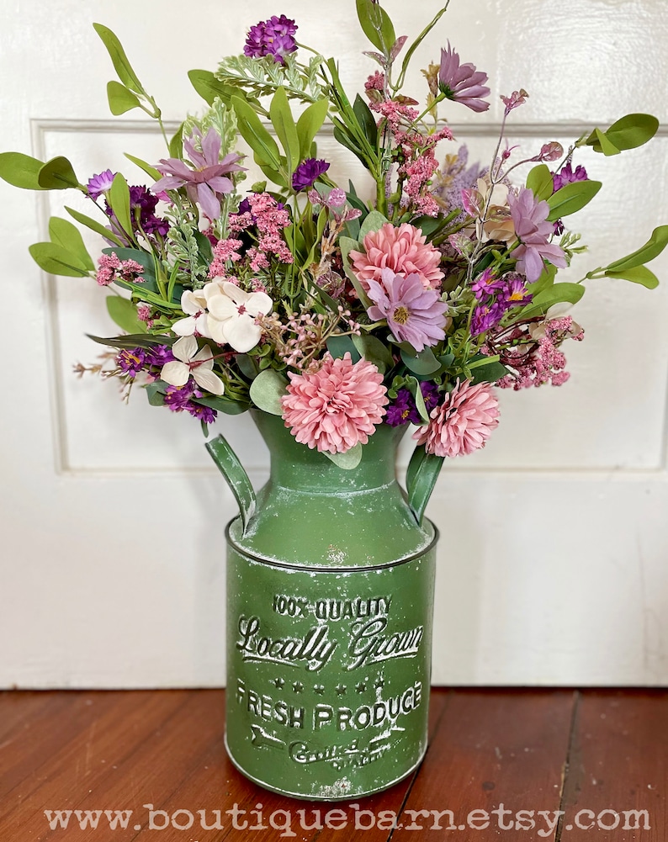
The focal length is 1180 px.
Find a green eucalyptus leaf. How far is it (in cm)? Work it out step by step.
Location: (284, 127)
Endpoints: (276, 88), (294, 169)
Size in the image = sqrt((294 - 276)^2 + (169 - 88)^2) = 83 px
Actual size: about 4.7 cm
Depth = focal length * actual size / size in the image = 1180 * 4.7 / 83 = 66.8 cm
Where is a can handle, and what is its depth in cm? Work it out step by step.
Location: (234, 477)
Endpoints: (216, 436), (245, 533)
Size in the image = sqrt((245 - 216)^2 + (533 - 436)^2) = 101 px
Actual size: about 6.8 cm
Depth = focal length * actual size / size in the image = 1180 * 6.8 / 101 = 79.4 cm
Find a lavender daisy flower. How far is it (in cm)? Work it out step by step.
Location: (532, 234)
Endpoints: (522, 187), (539, 276)
Size in the image = sqrt((539 - 522)^2 + (276 - 187)^2) = 91 px
Actual size: about 5.2 cm
Depth = focal length * actual size / size in the image = 1180 * 5.2 / 91 = 67.4 cm
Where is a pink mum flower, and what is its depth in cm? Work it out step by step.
Location: (335, 404)
Endpoints: (285, 426), (382, 382)
Size in the image = sqrt((382 - 285)^2 + (426 - 382)^2) = 107 px
Actual size: about 6.0 cm
Depth = focal length * actual size / size in the image = 1180 * 6.0 / 107 = 66.2 cm
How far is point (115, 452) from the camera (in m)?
0.926
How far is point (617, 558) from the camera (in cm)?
93.9
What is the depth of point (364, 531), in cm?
76.2
